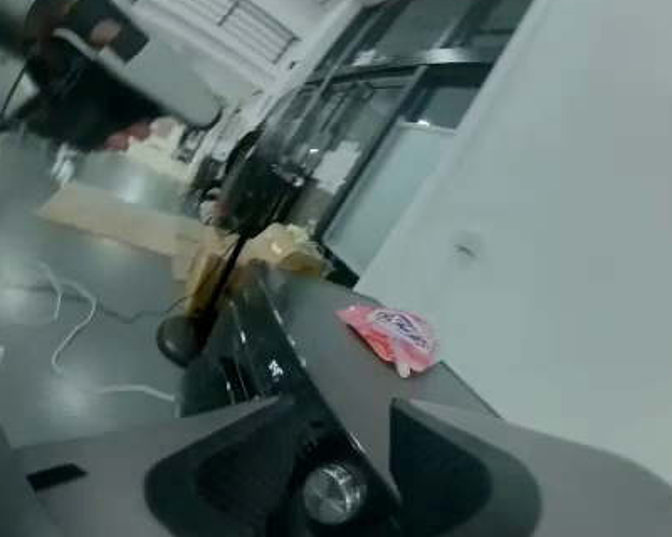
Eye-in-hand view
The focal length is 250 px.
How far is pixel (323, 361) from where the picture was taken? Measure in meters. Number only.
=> 0.34
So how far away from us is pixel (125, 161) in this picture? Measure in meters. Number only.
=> 3.19
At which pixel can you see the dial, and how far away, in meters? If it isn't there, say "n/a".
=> (333, 494), 0.21 meters
